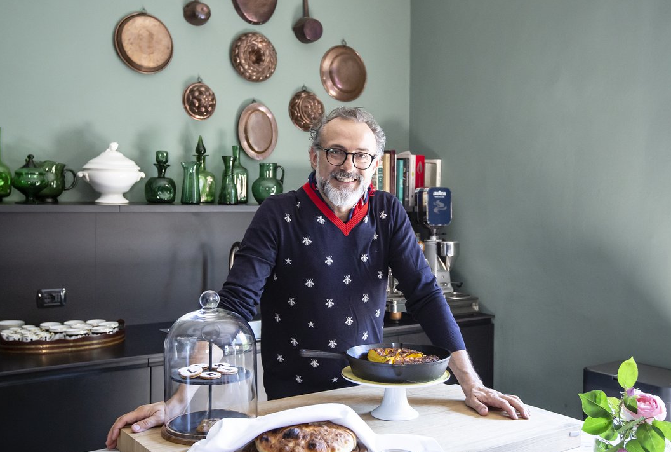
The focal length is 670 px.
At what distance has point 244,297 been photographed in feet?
5.97

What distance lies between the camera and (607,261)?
9.80 ft

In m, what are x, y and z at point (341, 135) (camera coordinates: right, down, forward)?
(0.02, -0.26, 1.93)

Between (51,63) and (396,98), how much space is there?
1.96 metres

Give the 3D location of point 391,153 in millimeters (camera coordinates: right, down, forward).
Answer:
(308, -394, 3677)

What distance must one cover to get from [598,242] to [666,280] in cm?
35

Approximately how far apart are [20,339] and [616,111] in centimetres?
260

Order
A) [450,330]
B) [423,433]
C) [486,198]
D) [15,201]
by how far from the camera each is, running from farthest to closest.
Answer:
[486,198] > [15,201] > [450,330] > [423,433]

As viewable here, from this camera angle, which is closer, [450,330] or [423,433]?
[423,433]

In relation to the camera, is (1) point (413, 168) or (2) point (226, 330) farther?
(1) point (413, 168)

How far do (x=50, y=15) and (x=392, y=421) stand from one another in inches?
92.9

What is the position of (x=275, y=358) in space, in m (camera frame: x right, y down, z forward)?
(-0.18, 0.40, 2.03)

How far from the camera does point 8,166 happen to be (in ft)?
9.23

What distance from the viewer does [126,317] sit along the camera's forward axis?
3.08 m

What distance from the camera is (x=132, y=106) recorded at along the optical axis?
312 cm

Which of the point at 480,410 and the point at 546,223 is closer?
the point at 480,410

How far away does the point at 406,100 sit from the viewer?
408 centimetres

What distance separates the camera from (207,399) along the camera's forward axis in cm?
145

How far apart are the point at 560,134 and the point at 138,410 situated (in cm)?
243

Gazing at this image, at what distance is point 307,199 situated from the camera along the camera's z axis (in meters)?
2.07

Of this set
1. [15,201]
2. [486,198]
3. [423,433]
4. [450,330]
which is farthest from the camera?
[486,198]

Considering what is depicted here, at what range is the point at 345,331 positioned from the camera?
6.58ft

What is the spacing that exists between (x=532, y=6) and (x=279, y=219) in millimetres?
2043
